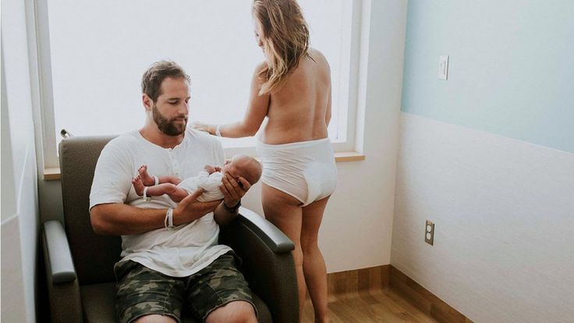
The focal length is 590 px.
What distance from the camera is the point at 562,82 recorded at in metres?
2.07

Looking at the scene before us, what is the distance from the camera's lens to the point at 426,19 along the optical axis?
9.04 feet

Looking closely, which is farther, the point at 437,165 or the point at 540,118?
the point at 437,165

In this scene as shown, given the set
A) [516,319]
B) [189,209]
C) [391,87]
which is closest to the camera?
[189,209]

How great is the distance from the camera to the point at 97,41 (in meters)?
2.46

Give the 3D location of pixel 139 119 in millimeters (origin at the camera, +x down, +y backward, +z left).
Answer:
(-184, -2604, 653)

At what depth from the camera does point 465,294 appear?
8.68 ft

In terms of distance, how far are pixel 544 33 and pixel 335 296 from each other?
5.39ft

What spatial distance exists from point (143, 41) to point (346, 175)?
1.16m

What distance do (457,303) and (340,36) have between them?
1.39 m

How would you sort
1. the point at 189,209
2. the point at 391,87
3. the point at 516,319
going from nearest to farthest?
the point at 189,209, the point at 516,319, the point at 391,87

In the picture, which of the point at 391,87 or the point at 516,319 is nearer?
the point at 516,319

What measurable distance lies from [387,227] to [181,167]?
1432 mm

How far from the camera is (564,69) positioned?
206cm

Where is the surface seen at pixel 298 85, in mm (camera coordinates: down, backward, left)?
(-282, -2188, -42)

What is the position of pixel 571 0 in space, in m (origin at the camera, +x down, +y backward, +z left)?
(-0.55, -2.02, -0.98)

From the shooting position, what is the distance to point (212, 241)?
2.09 metres

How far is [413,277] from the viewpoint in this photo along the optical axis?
9.86 ft

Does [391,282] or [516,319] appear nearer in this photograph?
[516,319]

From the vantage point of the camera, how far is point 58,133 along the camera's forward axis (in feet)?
8.11

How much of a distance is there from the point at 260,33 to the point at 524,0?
3.27 feet

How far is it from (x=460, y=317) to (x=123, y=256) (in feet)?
5.10

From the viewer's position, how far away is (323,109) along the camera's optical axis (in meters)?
2.32
